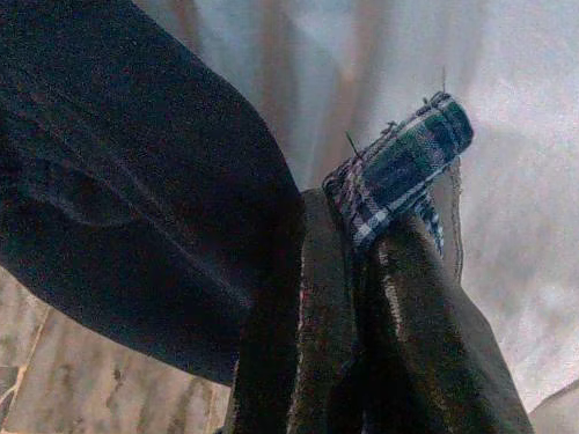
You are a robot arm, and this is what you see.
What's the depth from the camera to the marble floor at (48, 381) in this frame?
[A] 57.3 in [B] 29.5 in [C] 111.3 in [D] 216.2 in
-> [B]
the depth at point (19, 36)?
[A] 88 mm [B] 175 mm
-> [A]
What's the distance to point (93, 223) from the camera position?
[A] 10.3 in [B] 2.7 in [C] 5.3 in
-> [C]
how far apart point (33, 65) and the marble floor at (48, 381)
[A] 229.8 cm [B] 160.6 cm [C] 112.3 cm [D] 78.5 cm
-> [D]
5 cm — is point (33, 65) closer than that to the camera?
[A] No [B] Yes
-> [A]
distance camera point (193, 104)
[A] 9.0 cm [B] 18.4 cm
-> [A]
